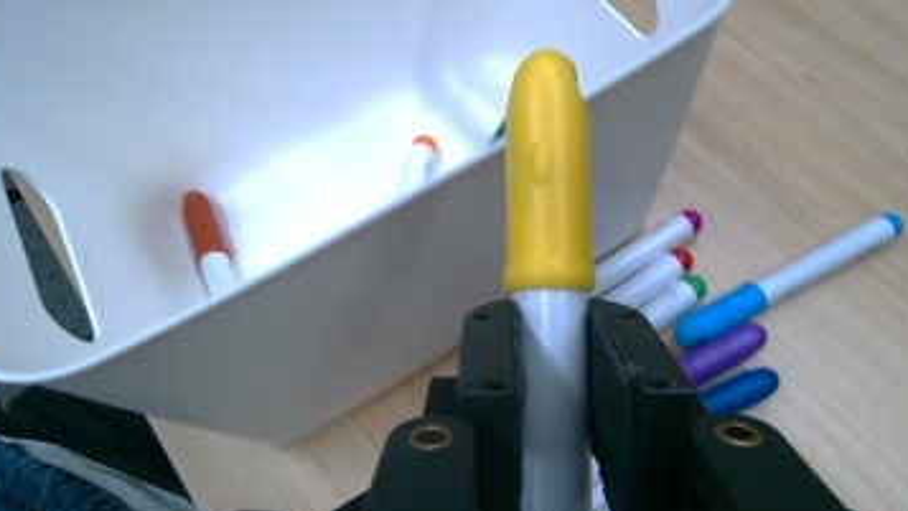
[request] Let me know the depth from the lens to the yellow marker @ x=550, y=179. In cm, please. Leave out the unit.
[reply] 9.7
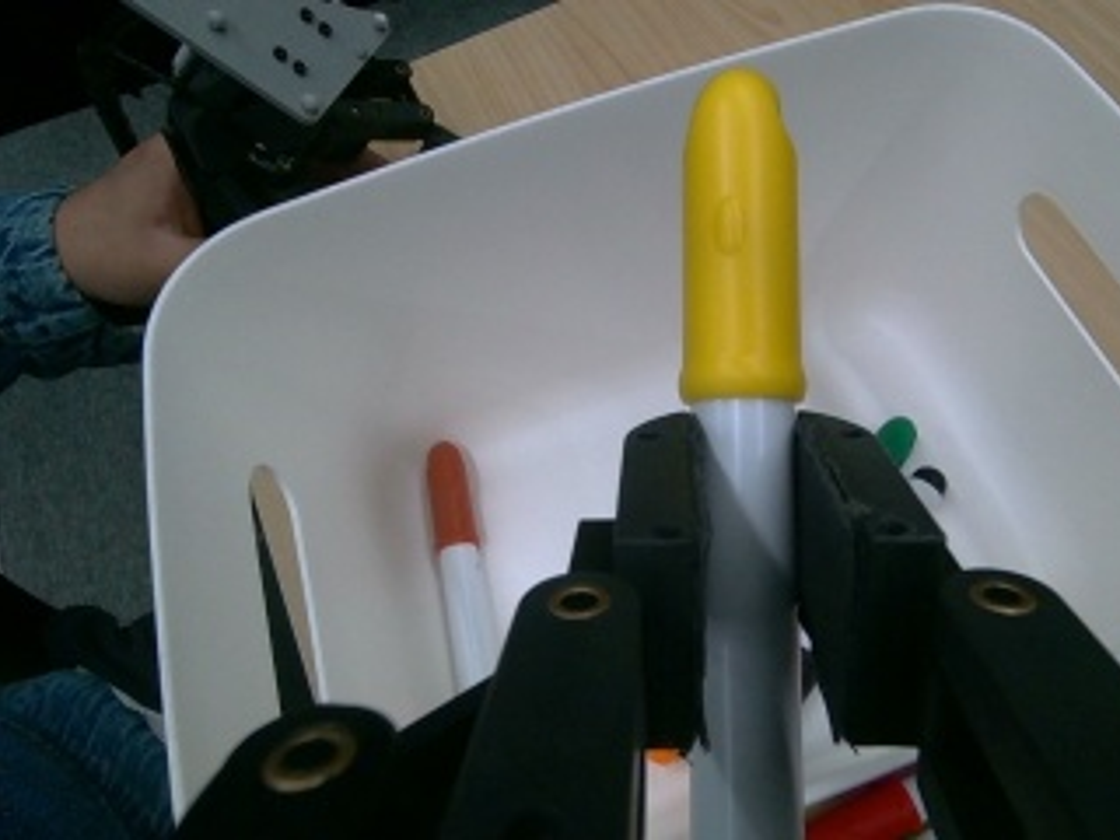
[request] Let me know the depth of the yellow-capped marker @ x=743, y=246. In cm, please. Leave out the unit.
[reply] 9.9
